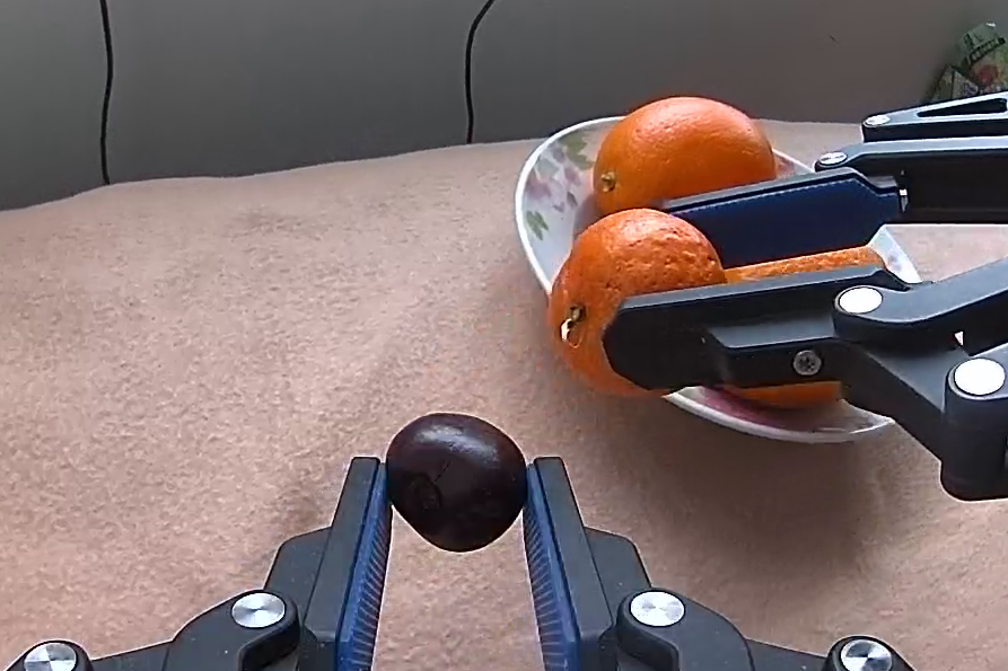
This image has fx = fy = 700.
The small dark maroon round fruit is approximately 2.5 centimeters in width.
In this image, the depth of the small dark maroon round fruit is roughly 11.3 centimeters.
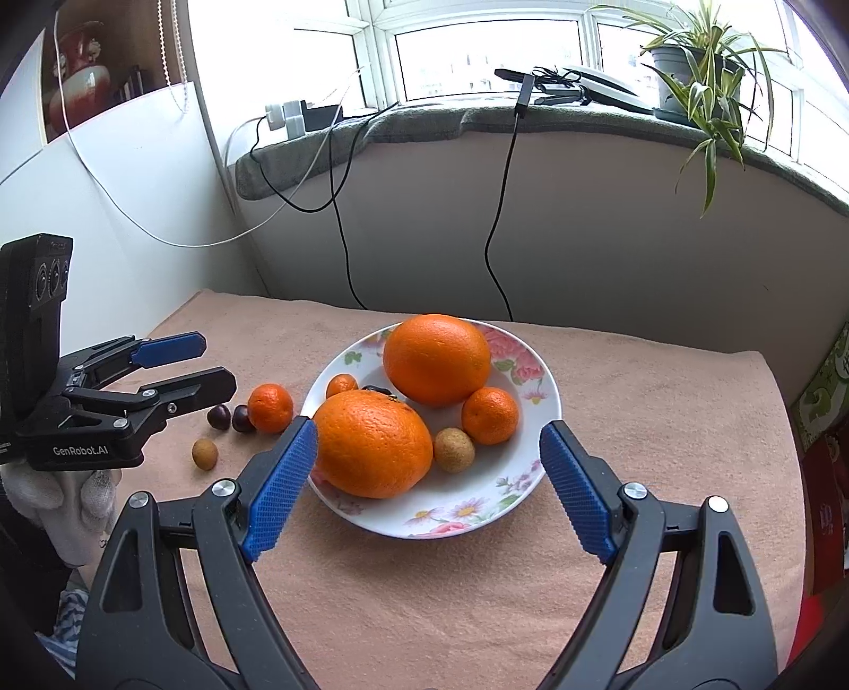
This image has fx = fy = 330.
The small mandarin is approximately 3.6 centimeters in width.
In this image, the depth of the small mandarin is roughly 19.3 centimeters.
